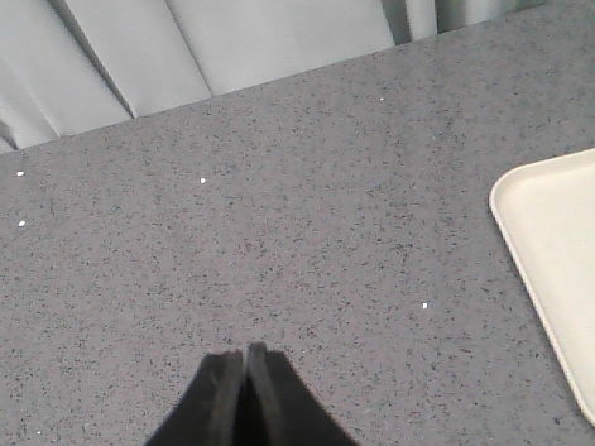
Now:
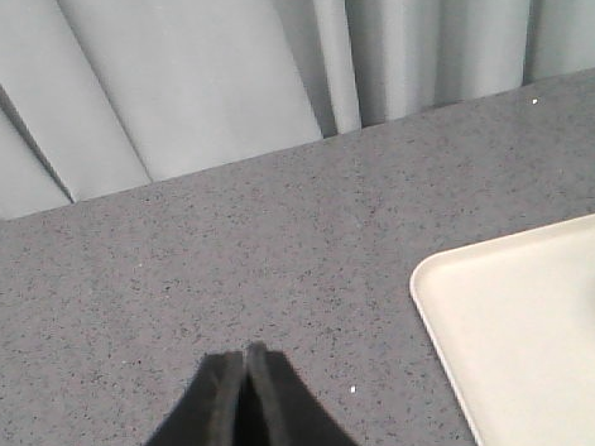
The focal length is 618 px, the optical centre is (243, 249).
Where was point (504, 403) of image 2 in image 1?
[589, 321]
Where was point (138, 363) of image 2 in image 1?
[203, 276]
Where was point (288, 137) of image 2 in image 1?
[358, 45]
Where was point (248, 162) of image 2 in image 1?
[314, 73]
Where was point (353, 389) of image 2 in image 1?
[424, 305]
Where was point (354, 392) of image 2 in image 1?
[426, 308]
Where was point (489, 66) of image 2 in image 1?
out of view
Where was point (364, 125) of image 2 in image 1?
[441, 31]
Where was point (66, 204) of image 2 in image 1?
[127, 119]
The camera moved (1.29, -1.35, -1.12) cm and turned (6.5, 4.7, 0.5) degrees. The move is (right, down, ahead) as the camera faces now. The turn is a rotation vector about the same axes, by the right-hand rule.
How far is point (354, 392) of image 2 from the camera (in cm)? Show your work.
Same point in image 1: (426, 308)
Lens distortion: small
Without the rotation = (426, 308) rotated by (-6.5, -4.7, -0.5) degrees = (375, 376)
Shift in x = 375 - 354 = 21 px
Pixels from centre = 375 - 243 = 132 px
Depth = (focal length × move right - pixels from centre × move ahead) / shift = (618 × 1.29 - 132 × (-1.12)) / 21 = (797.22 - (-147.84)) / 21 = 945.06 / 21 = 45.0 cm
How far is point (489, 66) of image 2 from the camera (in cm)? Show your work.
Same point in image 1: out of view, so can't triangulate
Depth by eye ≈ 63.0 cm
